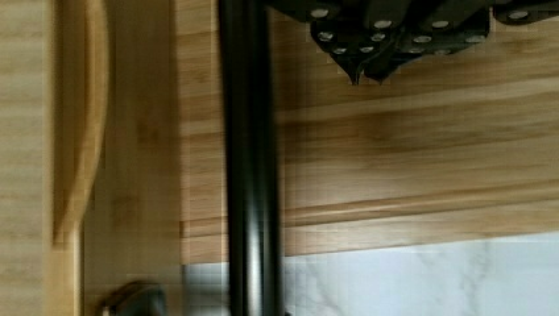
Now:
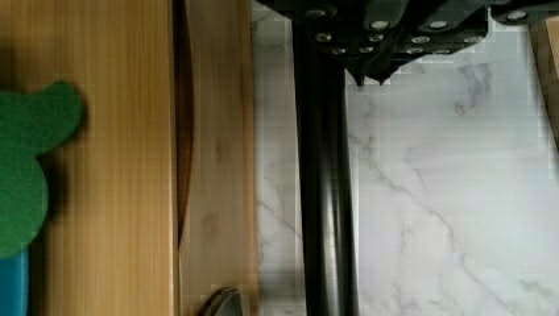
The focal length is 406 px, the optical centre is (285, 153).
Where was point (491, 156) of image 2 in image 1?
hidden
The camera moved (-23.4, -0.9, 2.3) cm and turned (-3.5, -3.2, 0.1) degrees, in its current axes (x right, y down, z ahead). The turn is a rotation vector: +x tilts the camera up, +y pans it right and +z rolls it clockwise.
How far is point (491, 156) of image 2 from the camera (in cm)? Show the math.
In image 1: hidden, so can't triangulate
Depth ≈ 24.4 cm
